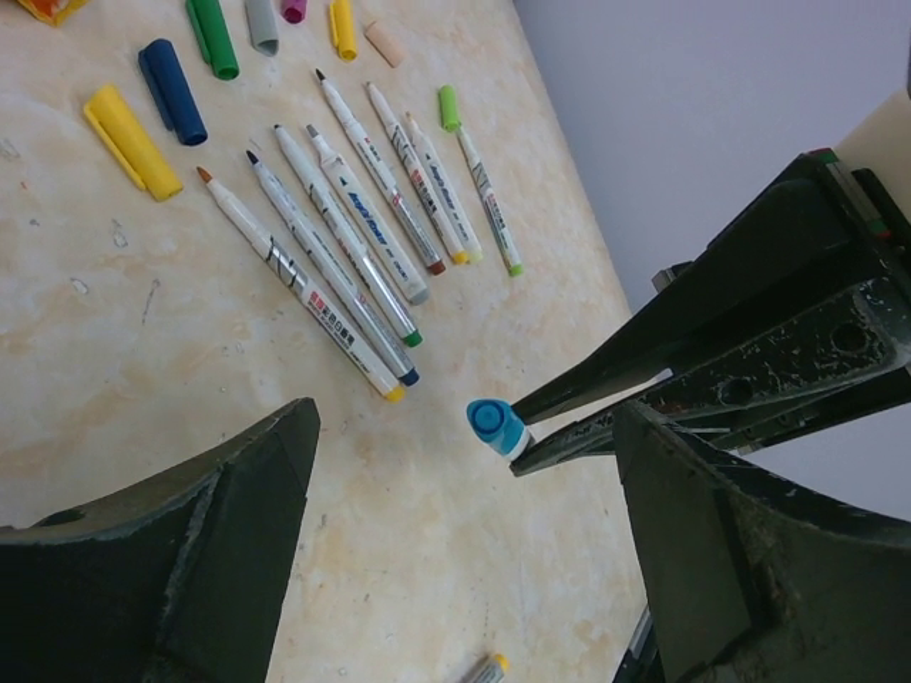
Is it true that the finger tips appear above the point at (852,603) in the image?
yes
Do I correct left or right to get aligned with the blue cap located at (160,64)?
left
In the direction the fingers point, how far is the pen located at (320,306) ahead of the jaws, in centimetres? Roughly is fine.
9
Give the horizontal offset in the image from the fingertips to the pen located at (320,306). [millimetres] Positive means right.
-66
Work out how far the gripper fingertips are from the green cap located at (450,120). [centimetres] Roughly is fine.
34
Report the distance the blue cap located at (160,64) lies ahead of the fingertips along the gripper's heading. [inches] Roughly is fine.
6
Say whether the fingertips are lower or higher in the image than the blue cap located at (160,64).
lower
